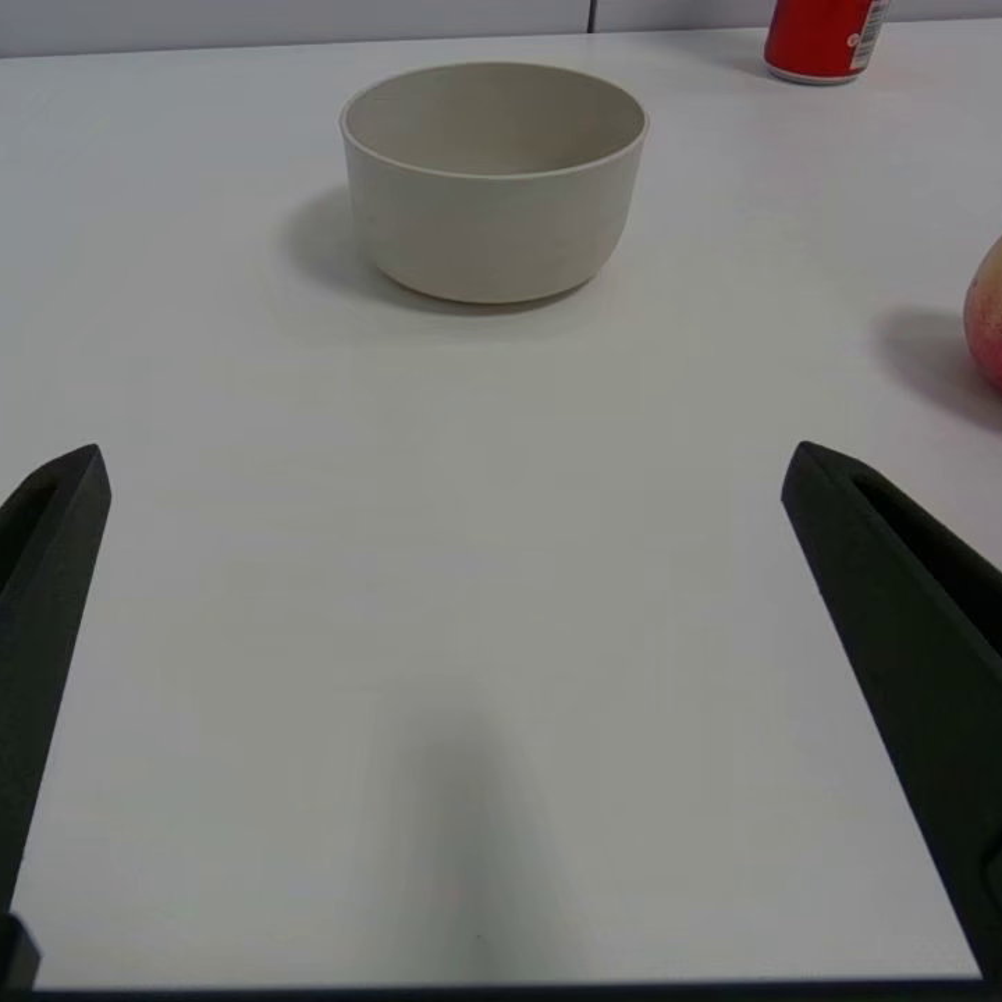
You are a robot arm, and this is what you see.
How wide does the hand have to open to take the beige bowl at (494,195)? No need to be exact.
0.10 metres

depth from camera for the beige bowl at (494,195)
No need to be exact.
0.28 metres

